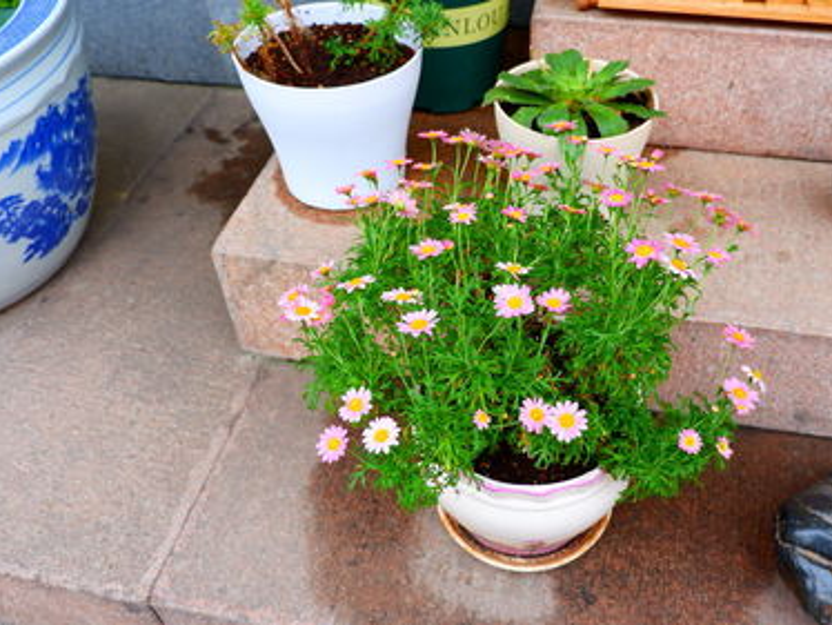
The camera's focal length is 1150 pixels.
Operator: Distance of the white ceramic flower pot seen at column 530, row 510 relative to the white pot with succulent seen at column 575, row 105 in mm? Tell me briefly.
Robot: ~415 mm
Operator: What's the depth to point column 7, row 219 in mm? Tell me briefly.
Robot: Its depth is about 1178 mm.
Operator: please estimate depth for the white pot with succulent seen at column 575, row 105
[mm] Tell me briefly.
Robot: About 1128 mm from the camera.
Operator: At what distance from the camera does the white ceramic flower pot seen at column 530, row 510 appear in mm? Tell me briefly.
Robot: The camera is 934 mm from the white ceramic flower pot seen at column 530, row 510.
Operator: Depth of point column 5, row 65 from the viewer in mm? Tell me briefly.
Robot: Somewhere near 1092 mm.
Operator: How far apart, point to point, are point column 5, row 65 and point column 5, row 81 in mm? Tell me briefly.
Robot: Straight line: 18 mm.
Operator: distance from camera to point column 739, row 514 in mm? Tell me briefly.
Robot: Point column 739, row 514 sits about 1102 mm away.
Operator: I'd like to know the distance between point column 739, row 514 and point column 7, row 219. [mm] Tell me briefly.
Robot: My estimate is 790 mm.
